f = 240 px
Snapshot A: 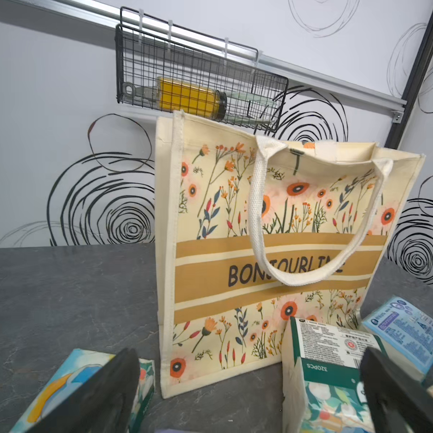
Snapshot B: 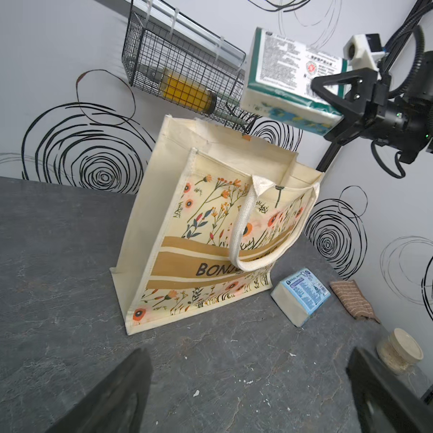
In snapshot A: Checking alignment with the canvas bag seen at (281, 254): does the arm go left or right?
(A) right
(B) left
A
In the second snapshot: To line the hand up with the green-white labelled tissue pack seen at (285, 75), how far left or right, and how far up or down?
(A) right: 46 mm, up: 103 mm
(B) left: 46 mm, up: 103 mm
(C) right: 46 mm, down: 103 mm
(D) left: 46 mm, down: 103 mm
A
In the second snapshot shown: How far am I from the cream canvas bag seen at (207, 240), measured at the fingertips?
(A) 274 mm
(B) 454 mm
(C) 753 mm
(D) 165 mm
A
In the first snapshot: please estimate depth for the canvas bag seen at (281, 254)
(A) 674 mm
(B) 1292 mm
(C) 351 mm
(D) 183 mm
C
